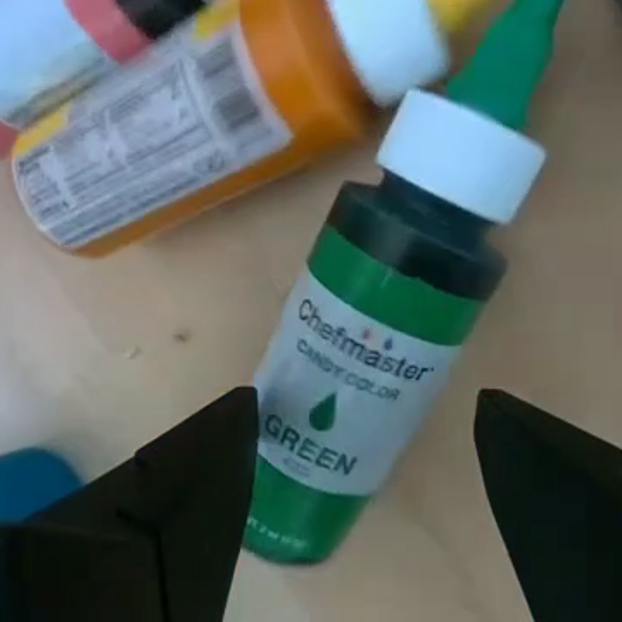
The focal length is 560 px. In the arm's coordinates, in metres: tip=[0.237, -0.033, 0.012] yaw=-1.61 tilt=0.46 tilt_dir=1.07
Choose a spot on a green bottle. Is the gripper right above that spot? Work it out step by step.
Green bottle: at (396, 285)
Where the gripper would land: (366, 414)
Gap right in the image ≈ 0.009 m
Gap up in the image ≈ 0.026 m
Image right, in the arm's axes = (cos(yaw), sin(yaw)) = (cos(-1.61), sin(-1.61)) = (-0.039, -0.999)
Image up, in the arm's axes = (-sin(yaw), cos(yaw)) = (0.999, -0.039)
Move = gap right × image right + gap up × image up = 0.009 × (-0.039, -0.999) + 0.026 × (0.999, -0.039) = (0.026, -0.010) m
Target = tip + move = (0.237, -0.033) + (0.026, -0.010) = (0.263, -0.043) m
Length of the move = √(0.026² + (-0.010)²) = 0.028 m
Lined up (within 0.02 m)? 0.028 ≥ 0.02, so no
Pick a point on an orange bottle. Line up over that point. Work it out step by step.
Orange bottle: at (258, 88)
Where the gripper would land: (366, 414)
Gap right in the image ≈ -0.018 m
Gap up in the image ≈ 0.060 m
Image right, in the arm's axes = (cos(yaw), sin(yaw)) = (cos(-1.61), sin(-1.61)) = (-0.039, -0.999)
Image up, in the arm's axes = (-sin(yaw), cos(yaw)) = (0.999, -0.039)
Move = gap right × image right + gap up × image up = -0.018 × (-0.039, -0.999) + 0.060 × (0.999, -0.039) = (0.061, 0.016) m
Target = tip + move = (0.237, -0.033) + (0.061, 0.016) = (0.298, -0.017) m
Length of the move = √(0.061² + 0.016²) = 0.063 m
Lined up before the move (within 0.02 m)? 0.063 ≥ 0.02, so no
